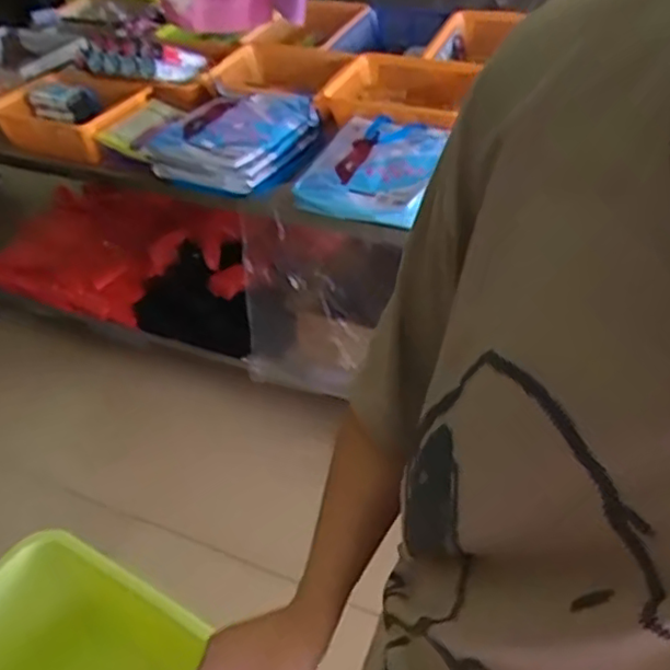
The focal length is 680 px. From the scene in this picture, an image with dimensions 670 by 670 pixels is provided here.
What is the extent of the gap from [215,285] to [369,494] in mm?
1538

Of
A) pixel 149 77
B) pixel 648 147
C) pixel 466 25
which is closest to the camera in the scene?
pixel 648 147

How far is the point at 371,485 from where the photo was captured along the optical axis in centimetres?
55.6

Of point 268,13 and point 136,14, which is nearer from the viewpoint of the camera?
point 268,13

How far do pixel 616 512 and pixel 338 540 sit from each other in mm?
343

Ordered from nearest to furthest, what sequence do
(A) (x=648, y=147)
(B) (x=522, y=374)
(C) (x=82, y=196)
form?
(A) (x=648, y=147) → (B) (x=522, y=374) → (C) (x=82, y=196)

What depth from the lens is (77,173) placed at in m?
1.856

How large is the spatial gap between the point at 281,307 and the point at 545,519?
1.614 meters

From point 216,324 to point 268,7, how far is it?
0.903 metres

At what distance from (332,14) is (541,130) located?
2.101m

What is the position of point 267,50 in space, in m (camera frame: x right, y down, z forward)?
(-0.203, -0.858, 2.066)

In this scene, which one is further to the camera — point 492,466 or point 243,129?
point 243,129

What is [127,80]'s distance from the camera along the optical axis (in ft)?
6.097

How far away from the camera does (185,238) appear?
2.182 m

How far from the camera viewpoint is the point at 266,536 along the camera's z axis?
223.0 centimetres

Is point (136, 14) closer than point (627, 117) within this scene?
No

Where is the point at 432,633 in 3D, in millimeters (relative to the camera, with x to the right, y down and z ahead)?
(55, 167, 383)

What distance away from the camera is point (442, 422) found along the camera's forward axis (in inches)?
15.10

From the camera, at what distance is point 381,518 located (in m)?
0.578

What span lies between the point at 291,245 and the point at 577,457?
5.182 feet

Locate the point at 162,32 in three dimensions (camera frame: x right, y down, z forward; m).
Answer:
(-0.541, -0.949, 2.144)

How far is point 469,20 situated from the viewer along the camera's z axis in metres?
2.069

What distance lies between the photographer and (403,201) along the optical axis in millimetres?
1377
